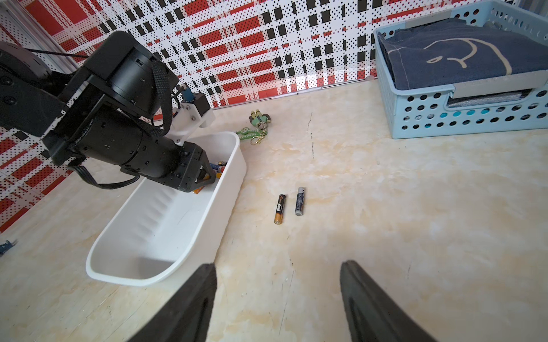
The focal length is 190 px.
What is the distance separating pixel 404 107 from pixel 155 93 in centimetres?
32.5

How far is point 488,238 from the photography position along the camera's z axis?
0.194m

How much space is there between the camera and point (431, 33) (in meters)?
0.365

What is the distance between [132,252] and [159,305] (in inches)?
3.77

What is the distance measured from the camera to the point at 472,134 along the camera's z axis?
28.2cm

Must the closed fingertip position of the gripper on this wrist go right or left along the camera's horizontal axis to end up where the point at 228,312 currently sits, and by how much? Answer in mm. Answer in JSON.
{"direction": "left", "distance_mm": 54}

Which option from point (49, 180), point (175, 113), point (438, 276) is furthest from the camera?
point (49, 180)

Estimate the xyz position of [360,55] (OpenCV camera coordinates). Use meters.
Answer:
(0.220, -0.274, 0.497)

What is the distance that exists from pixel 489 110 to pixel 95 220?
0.696 meters

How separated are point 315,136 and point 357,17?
0.971 feet

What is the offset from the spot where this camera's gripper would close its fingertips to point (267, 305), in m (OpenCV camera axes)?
(-0.009, 0.089, 0.114)

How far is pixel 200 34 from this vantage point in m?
0.533

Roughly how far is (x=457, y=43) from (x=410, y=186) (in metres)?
0.224

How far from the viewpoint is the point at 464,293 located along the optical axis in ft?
0.565

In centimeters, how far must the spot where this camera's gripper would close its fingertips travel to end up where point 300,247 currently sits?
15.6

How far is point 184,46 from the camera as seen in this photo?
56.2 cm

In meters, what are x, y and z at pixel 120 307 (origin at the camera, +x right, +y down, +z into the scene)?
(-0.208, 0.173, 0.256)

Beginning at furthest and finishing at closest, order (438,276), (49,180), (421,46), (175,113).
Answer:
(49,180)
(421,46)
(175,113)
(438,276)

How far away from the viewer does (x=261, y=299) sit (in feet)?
0.706

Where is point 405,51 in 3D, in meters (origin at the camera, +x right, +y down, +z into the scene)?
(0.215, -0.182, 0.319)

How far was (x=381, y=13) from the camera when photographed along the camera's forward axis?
432mm

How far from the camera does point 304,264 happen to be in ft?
0.744

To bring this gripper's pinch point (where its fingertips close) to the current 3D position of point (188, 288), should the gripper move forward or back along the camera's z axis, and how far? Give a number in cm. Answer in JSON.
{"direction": "back", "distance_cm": 1.7}

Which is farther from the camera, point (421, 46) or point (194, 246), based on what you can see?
point (421, 46)

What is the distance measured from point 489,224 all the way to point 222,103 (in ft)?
2.238
